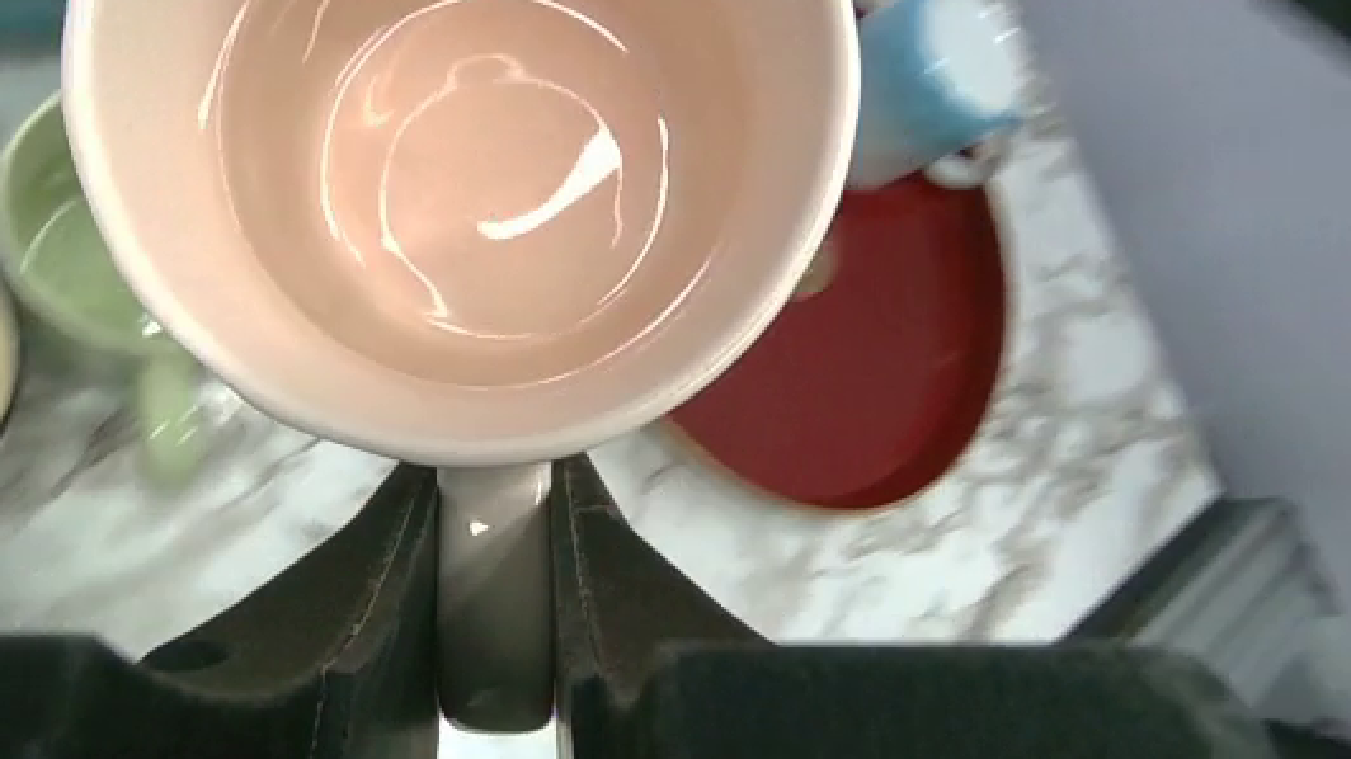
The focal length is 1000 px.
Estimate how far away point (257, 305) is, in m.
0.12
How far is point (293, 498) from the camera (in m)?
0.39
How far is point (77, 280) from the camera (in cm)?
36.4
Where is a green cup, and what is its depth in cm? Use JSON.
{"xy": [90, 331], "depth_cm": 28.4}
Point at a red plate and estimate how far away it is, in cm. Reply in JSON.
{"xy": [857, 397], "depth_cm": 53.4}
